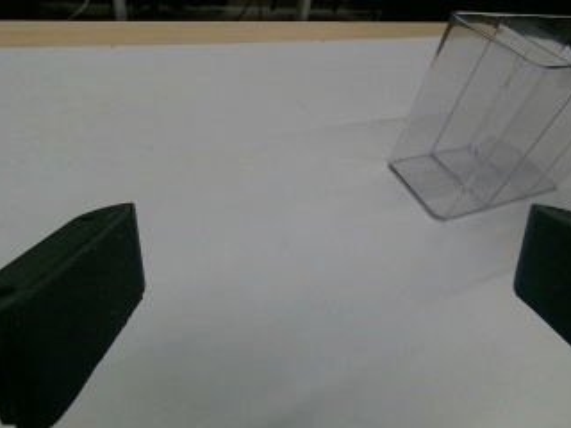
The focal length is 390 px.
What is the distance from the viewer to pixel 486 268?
8.40 inches

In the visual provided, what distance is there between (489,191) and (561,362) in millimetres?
101

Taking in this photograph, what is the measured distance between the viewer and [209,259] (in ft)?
0.619

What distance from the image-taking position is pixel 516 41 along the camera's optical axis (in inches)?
9.16

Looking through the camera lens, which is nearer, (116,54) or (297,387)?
(297,387)

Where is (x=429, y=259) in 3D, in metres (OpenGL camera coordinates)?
(0.080, -0.025, -0.211)

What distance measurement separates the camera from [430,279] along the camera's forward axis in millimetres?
202

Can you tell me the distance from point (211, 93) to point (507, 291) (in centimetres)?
23.7

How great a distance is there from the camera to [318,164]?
0.253 metres

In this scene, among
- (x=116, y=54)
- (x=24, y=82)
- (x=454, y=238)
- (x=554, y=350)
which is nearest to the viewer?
(x=554, y=350)

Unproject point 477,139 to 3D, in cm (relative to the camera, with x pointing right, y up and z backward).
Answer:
(10.3, 4.0, -20.3)

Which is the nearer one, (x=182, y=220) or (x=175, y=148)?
(x=182, y=220)

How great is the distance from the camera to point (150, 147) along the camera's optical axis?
0.239 m

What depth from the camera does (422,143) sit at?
0.238 meters

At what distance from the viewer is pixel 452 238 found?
8.89 inches

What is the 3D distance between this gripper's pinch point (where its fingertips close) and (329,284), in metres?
0.081

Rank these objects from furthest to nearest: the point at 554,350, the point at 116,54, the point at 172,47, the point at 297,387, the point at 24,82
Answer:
the point at 172,47 → the point at 116,54 → the point at 24,82 → the point at 554,350 → the point at 297,387

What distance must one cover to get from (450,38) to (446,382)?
0.550 ft

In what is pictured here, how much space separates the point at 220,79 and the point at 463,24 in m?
0.185

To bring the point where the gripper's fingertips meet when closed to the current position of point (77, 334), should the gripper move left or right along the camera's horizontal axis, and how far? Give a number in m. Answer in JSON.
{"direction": "left", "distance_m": 0.051}

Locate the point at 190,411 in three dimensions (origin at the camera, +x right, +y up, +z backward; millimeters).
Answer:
(-35, -72, -142)

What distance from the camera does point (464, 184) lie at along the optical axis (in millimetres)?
218

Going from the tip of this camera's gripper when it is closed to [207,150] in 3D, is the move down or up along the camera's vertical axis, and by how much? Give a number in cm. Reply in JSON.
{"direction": "up", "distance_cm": 4.7}

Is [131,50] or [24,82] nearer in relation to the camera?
[24,82]

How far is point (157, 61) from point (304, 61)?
5.00 inches

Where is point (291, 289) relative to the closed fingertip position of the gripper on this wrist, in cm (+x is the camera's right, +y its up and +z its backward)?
(-1.2, -2.8, -7.1)

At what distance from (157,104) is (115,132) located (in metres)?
0.042
